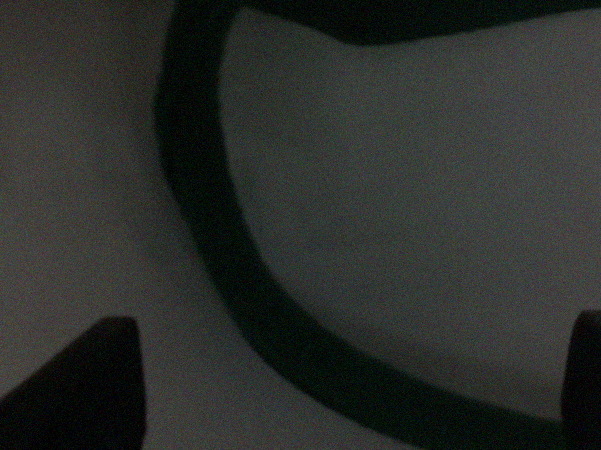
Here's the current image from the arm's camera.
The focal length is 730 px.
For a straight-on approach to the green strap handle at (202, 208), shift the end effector 1.4 in left and 0.1 in up.
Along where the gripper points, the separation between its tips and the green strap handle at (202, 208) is 2.3 in.
